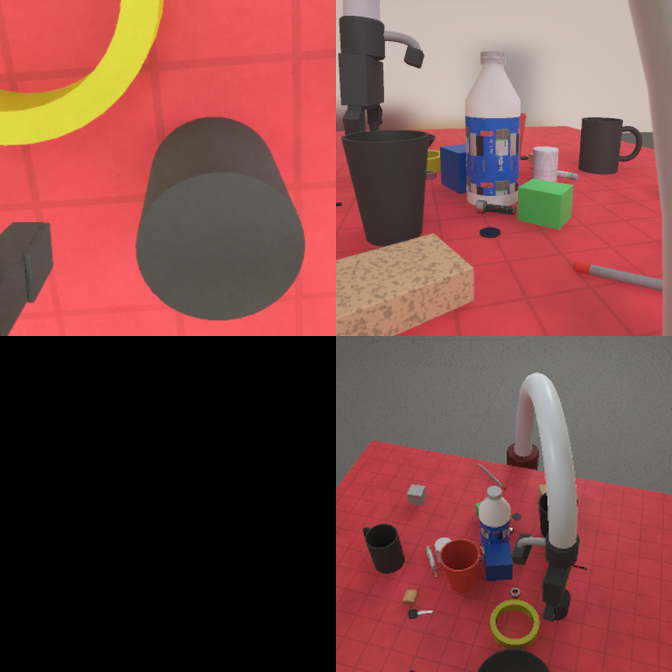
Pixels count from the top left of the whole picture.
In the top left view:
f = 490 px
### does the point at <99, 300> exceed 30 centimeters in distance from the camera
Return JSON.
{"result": false}

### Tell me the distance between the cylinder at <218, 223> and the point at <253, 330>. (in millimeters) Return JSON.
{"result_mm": 97}

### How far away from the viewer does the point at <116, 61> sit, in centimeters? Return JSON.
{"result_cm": 14.6}

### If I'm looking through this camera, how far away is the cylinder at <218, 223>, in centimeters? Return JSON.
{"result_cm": 13.4}

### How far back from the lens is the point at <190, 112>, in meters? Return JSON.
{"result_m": 0.176}

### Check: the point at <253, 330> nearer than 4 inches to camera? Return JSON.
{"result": false}

